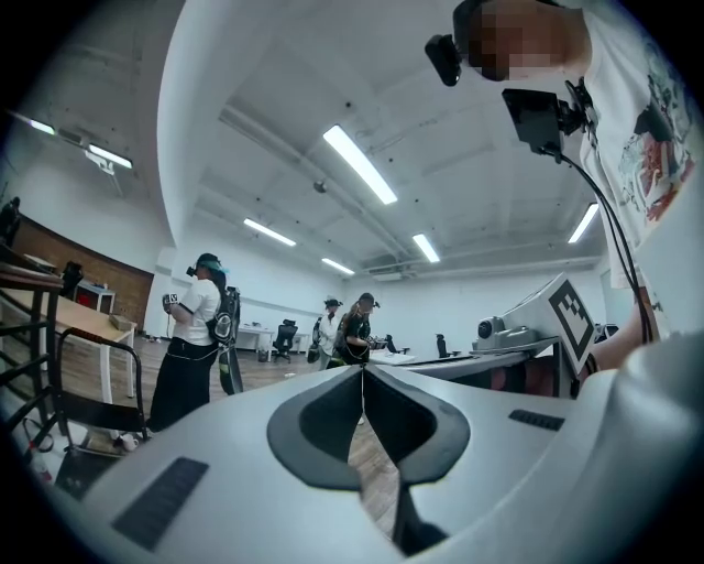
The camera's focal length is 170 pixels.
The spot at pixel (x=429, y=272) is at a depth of 454.6 centimetres.
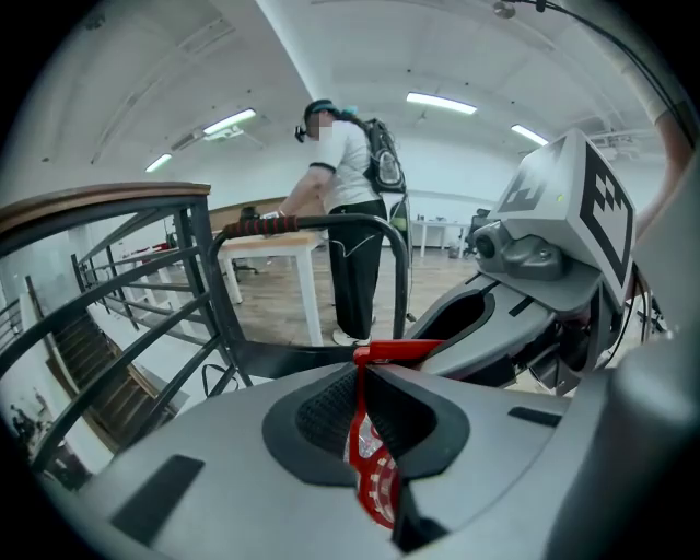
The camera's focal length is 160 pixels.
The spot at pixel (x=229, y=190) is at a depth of 359.8 centimetres.
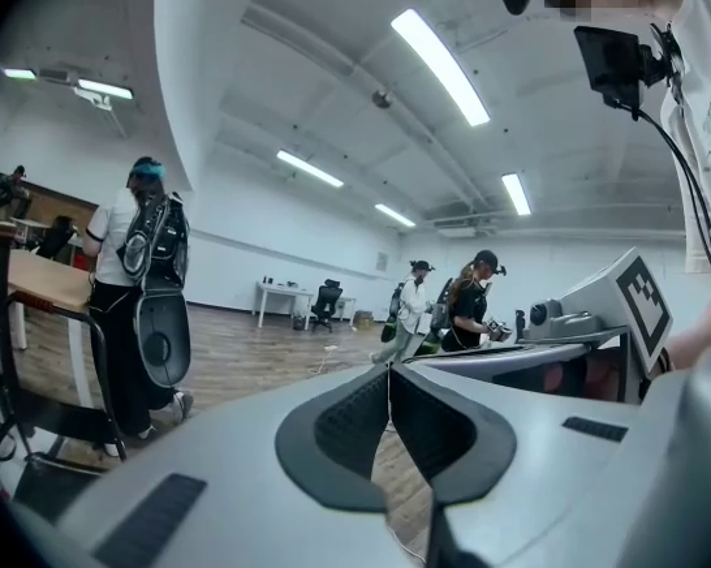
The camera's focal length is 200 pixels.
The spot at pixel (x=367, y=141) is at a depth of 285.3 centimetres.
